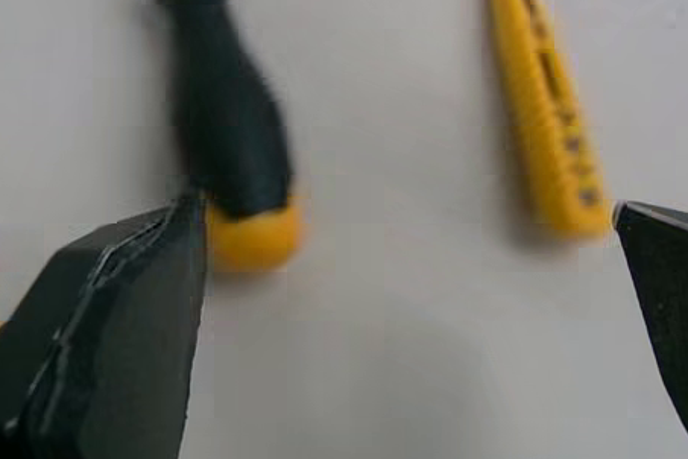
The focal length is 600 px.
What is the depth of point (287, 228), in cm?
13.8
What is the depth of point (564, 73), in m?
0.164
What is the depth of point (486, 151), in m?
0.158
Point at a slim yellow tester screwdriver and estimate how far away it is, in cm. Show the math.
Location: (536, 85)
Endpoints: (499, 72), (563, 54)
Size in pixels = sqrt((563 - 499)^2 + (72 - 54)^2) = 66 px
Actual size: about 1.9 cm
Depth = focal length * actual size / size in pixels = 600 * 1.9 / 66 = 17.3 cm
